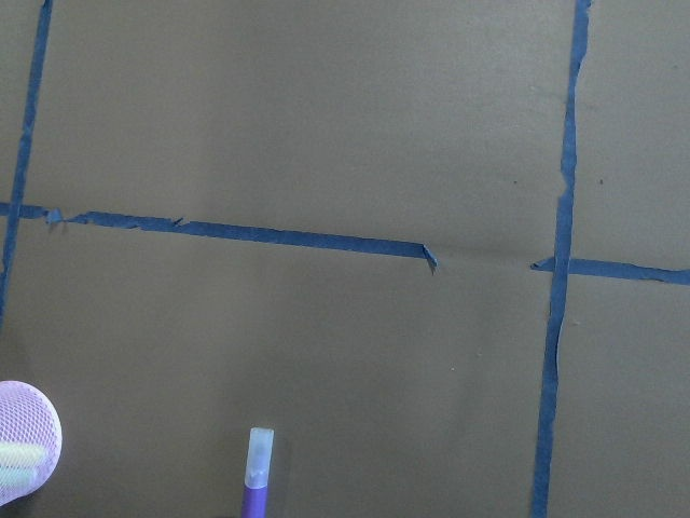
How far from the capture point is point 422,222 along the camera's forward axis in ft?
1.126

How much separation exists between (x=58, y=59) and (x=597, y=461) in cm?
48.1

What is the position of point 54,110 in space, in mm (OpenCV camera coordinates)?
(-224, -113, 382)

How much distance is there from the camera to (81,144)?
37.7cm

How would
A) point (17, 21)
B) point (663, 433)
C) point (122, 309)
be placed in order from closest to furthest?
1. point (663, 433)
2. point (122, 309)
3. point (17, 21)

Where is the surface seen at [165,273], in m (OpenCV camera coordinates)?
(-0.131, 0.012, 0.361)

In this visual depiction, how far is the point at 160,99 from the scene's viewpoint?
373 millimetres

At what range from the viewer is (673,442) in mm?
313

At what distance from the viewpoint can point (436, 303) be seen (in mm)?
338

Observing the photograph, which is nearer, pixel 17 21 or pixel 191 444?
pixel 191 444

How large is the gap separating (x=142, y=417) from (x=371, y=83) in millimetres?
287

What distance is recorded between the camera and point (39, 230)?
0.374 meters

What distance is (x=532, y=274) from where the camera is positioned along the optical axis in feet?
1.090

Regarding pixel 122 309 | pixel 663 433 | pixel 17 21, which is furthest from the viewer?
pixel 17 21

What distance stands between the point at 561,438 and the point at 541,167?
178mm

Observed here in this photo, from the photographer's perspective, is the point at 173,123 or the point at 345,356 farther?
the point at 173,123

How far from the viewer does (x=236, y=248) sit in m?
0.356

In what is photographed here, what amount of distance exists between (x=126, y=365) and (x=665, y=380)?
0.364 meters

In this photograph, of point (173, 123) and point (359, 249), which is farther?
point (173, 123)

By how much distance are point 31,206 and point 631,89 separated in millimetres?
439

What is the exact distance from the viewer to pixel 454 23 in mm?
352

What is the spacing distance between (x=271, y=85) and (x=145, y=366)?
22.2cm

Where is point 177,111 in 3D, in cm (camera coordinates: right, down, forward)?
(-12.5, -10.8, 37.0)
